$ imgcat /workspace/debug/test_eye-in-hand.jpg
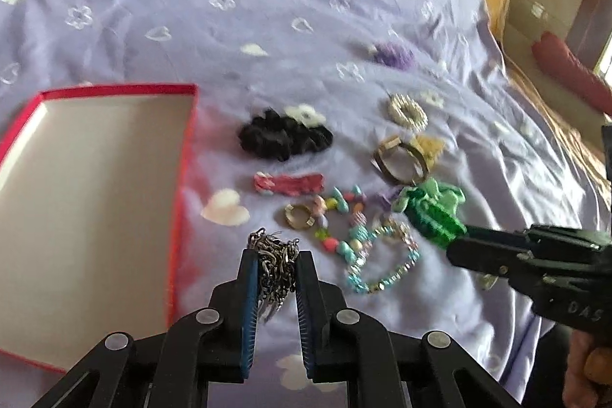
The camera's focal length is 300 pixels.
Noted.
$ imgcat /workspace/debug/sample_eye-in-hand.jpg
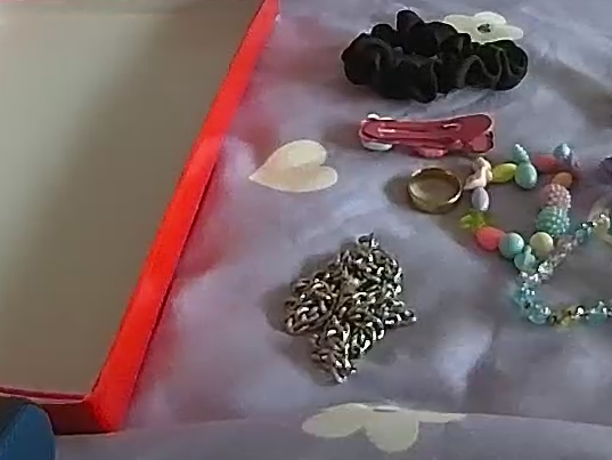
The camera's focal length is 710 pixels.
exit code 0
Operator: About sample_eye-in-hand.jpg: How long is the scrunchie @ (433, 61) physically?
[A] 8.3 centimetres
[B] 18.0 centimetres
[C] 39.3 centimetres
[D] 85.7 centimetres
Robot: A
